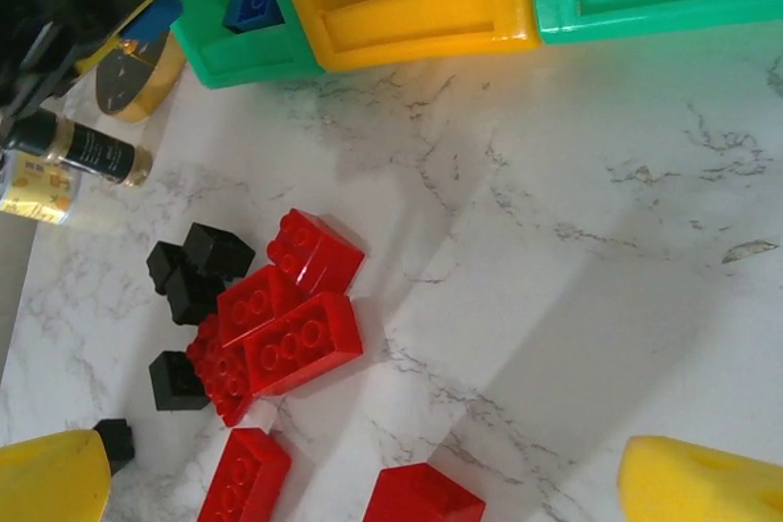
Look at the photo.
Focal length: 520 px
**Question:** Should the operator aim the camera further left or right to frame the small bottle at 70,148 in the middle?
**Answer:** left

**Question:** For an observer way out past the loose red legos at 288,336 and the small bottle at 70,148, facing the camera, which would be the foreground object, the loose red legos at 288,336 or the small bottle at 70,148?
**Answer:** the small bottle

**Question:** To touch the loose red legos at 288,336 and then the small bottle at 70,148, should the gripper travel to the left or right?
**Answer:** left

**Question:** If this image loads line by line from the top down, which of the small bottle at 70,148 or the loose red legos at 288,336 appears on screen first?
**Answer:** the small bottle

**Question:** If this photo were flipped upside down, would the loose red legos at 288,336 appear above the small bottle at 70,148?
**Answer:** yes

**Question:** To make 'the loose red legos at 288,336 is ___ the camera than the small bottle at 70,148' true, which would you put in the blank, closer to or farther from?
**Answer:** closer to

